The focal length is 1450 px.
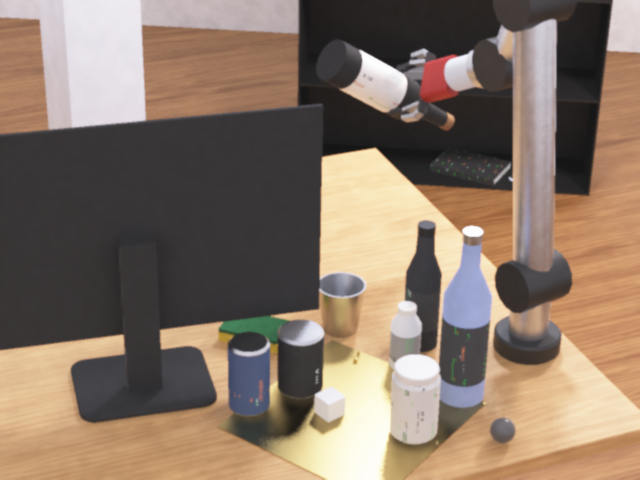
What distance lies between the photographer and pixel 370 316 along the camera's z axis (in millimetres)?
2551

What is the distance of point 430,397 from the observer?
218.6cm

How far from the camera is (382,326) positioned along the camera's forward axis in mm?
2523

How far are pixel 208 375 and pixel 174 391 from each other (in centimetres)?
6.9

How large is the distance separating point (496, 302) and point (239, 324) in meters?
0.472

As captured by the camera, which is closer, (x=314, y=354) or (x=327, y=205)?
(x=314, y=354)

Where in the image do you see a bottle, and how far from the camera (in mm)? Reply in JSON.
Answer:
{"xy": [405, 333], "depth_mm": 2362}

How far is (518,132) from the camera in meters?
2.284

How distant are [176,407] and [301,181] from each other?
41.0 cm

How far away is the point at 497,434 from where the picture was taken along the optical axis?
2.218 m

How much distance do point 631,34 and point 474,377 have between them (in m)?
3.235

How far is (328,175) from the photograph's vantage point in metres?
3.027

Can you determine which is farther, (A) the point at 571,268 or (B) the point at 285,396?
(A) the point at 571,268

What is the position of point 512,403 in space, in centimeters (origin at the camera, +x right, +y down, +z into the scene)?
(31.0, 26.3, 233.0)

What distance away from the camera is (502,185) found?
4.321m

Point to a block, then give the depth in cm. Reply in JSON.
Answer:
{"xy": [330, 404], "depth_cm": 226.0}

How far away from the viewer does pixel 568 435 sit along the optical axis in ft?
7.411

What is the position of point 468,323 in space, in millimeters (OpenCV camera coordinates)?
(229, 129, 2237)

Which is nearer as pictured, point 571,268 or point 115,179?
point 115,179
